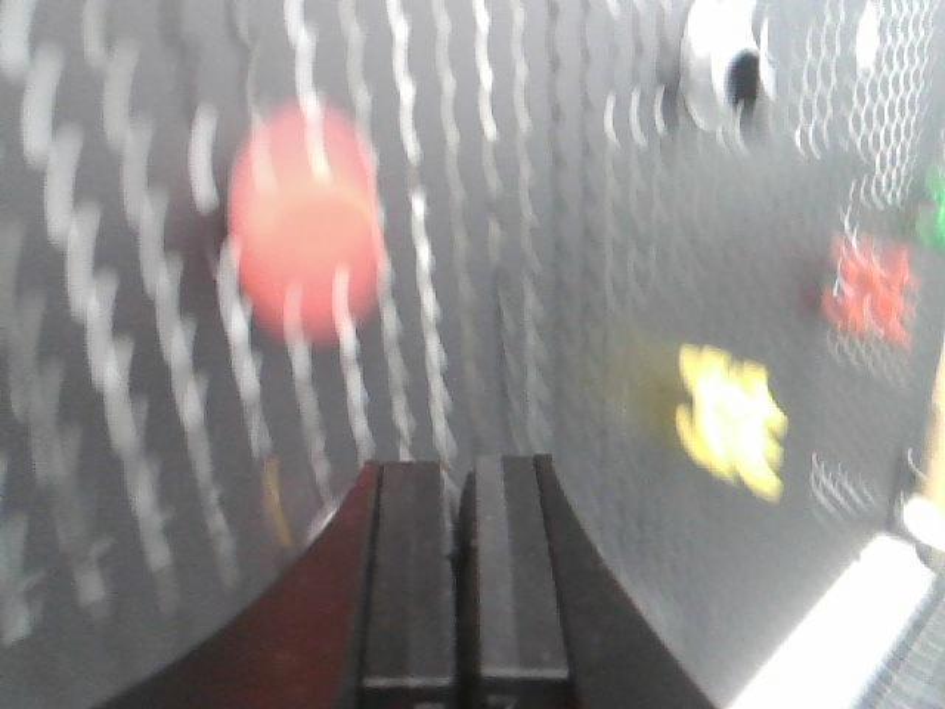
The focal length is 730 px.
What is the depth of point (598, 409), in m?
0.31
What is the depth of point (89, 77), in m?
0.16
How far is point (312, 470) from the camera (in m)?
0.21
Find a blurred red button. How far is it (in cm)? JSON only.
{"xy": [303, 223], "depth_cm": 17.7}
